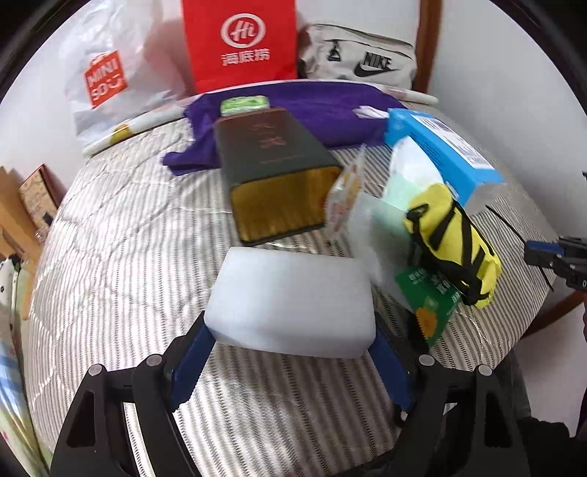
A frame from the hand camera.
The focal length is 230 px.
For the white foam block located at 272,300, is its width over 3.8in?
Answer:
no
What's the camera depth reading for the white foam block located at 272,300?
Answer:
3.9in
Find the distance between the green packet located at 433,298 and the camera.
Answer:
4.9in
